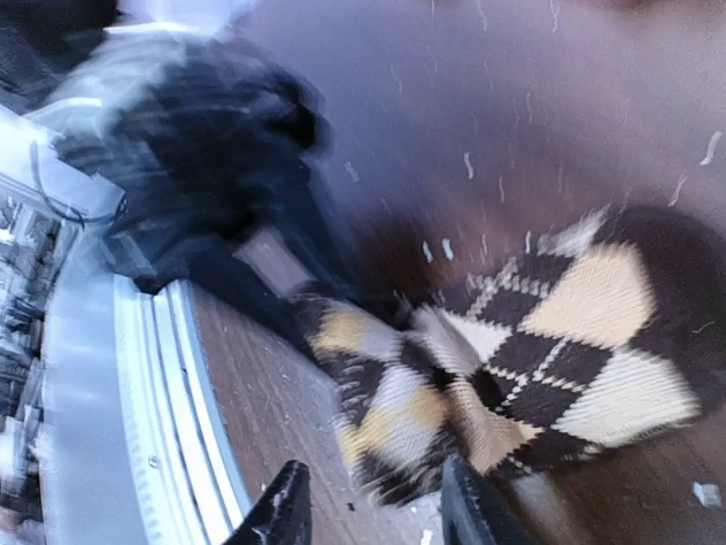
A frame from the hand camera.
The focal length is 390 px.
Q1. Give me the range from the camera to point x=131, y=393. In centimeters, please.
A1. about 30.5 centimeters

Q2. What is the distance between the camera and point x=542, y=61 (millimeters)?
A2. about 179 millimeters

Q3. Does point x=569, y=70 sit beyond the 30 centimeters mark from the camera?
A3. nope

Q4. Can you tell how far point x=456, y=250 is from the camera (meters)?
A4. about 0.173 meters

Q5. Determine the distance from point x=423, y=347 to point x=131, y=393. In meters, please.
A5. about 0.300 meters

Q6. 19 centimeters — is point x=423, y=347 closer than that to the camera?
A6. yep

